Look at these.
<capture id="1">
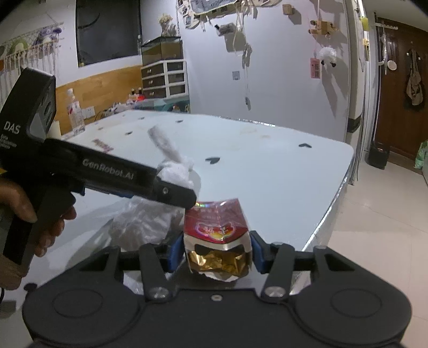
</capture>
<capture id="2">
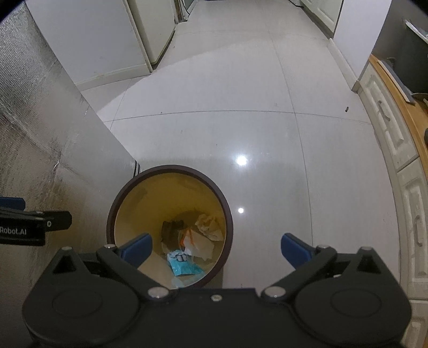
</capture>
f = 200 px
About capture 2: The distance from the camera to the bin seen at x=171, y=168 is 387 millimeters.
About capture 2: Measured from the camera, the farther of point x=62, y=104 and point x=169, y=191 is point x=169, y=191.
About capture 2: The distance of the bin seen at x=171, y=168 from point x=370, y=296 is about 379 millimeters.
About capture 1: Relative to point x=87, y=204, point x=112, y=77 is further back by 1115 millimeters.
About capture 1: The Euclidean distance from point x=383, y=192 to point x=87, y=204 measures 2028 millimeters.
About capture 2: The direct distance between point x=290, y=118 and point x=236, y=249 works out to 531 millimeters.
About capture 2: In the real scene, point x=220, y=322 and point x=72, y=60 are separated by 1252 millimeters, point to point.
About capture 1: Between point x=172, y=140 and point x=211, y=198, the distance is 272 millimeters.
